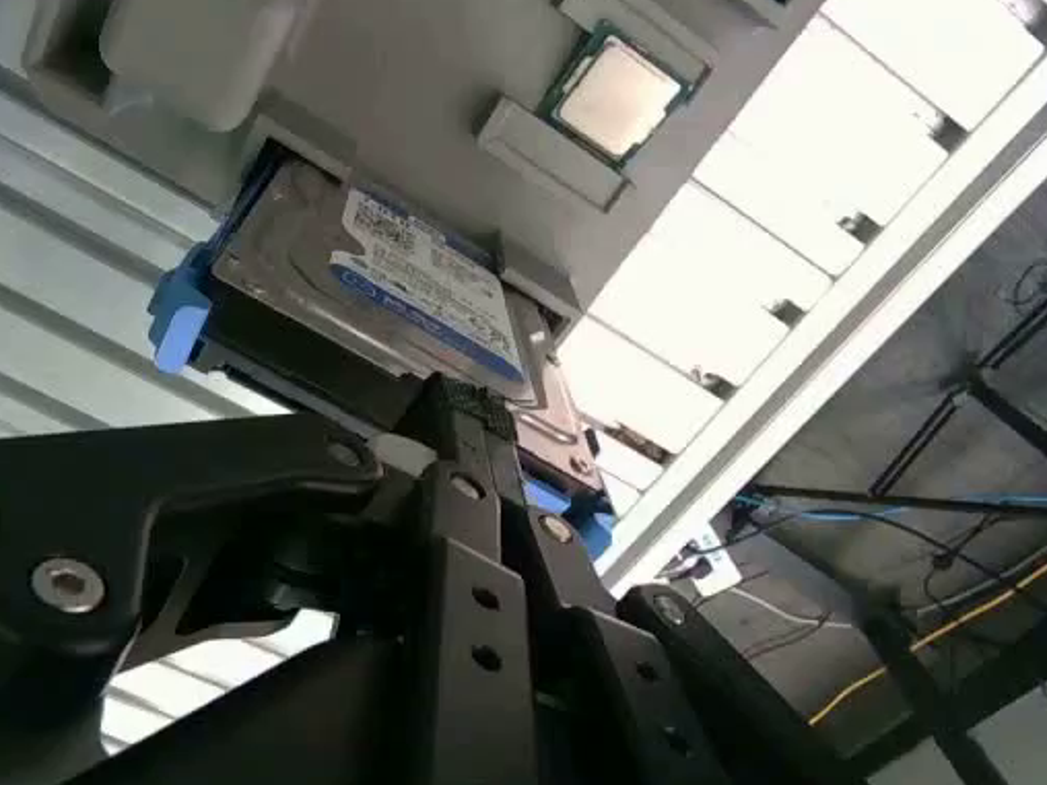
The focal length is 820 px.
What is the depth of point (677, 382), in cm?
35.0
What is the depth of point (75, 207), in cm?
31.3
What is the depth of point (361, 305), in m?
0.195
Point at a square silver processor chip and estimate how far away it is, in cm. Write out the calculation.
Pixel: (619, 97)
Endpoints: (575, 70), (655, 129)
Size in the image = √((655 − 575)² + (129 − 70)²) = 99 px
Actual size ≈ 3.4 cm
Distance = focal length × actual size ÷ size in the image = 820 × 3.4 ÷ 99 = 28.2 cm
